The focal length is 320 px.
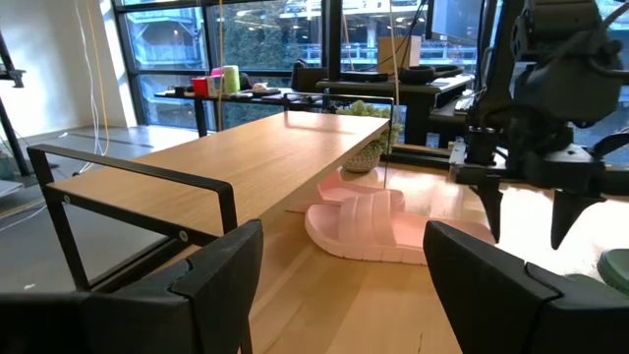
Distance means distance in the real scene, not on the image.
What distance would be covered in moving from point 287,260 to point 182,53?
3.977m

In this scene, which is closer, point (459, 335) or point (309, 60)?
point (459, 335)

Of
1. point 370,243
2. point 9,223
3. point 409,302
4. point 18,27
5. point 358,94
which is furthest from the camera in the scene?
point 18,27

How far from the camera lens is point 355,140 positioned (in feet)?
1.367

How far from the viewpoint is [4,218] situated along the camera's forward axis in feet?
6.905

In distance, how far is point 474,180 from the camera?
15.38 inches

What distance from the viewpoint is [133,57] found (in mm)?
3988

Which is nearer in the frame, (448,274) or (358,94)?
(448,274)

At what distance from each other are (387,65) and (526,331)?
4.248 feet

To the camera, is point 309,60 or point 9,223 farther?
point 309,60

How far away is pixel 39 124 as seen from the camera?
11.586 ft

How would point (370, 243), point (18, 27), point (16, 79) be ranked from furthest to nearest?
point (18, 27) → point (16, 79) → point (370, 243)

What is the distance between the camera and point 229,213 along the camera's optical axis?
0.606ft

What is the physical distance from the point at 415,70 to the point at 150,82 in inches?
152.56

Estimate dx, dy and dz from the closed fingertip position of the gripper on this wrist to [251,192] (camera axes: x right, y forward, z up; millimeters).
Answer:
(-64, 149, 9)

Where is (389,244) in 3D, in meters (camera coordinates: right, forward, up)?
(0.096, 0.423, -0.086)

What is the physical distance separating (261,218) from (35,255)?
2.124 meters

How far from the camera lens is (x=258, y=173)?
0.989 ft

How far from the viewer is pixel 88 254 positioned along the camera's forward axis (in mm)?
1465

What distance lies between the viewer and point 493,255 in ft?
0.256

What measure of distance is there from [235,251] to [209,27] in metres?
3.976

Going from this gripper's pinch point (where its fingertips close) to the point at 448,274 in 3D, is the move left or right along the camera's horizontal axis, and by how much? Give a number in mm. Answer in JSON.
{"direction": "right", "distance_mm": 27}

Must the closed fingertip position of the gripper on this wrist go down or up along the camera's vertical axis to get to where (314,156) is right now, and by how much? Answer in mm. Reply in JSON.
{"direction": "up", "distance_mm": 44}

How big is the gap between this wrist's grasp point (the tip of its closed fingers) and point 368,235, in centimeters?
33.4

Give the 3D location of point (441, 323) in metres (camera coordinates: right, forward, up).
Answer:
(0.127, 0.322, -0.146)

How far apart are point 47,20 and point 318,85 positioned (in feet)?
12.883

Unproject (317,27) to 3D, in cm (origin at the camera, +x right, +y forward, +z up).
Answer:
(0.4, 312.5, 150.7)
